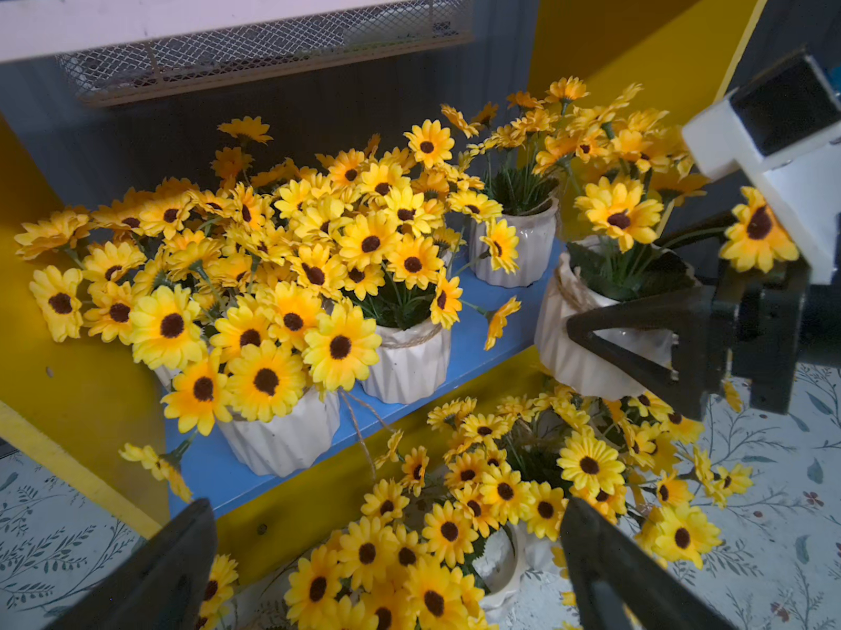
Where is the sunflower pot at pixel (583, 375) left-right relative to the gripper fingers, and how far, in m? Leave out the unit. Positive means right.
+0.138
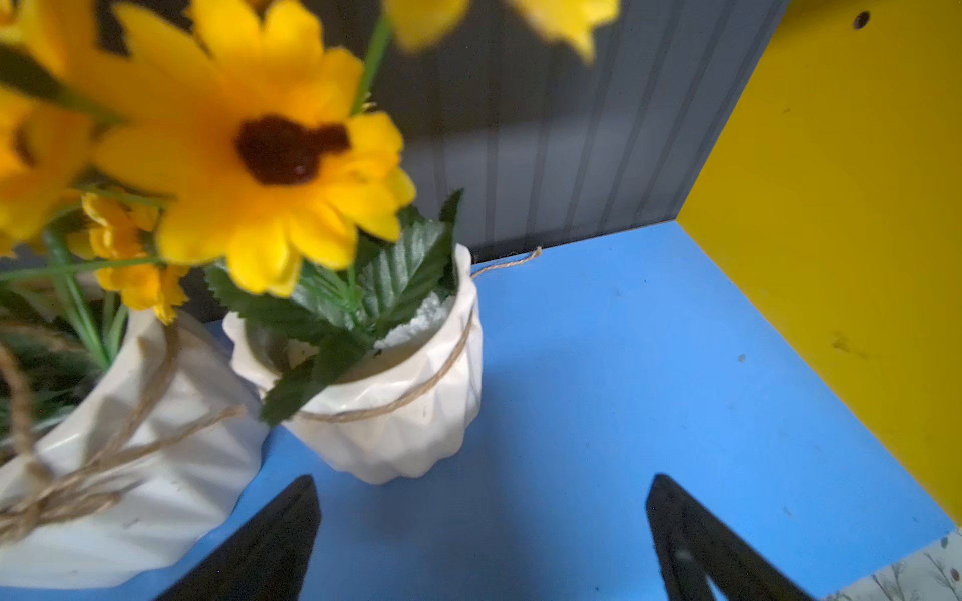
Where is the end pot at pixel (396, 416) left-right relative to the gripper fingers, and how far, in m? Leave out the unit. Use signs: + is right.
-0.027
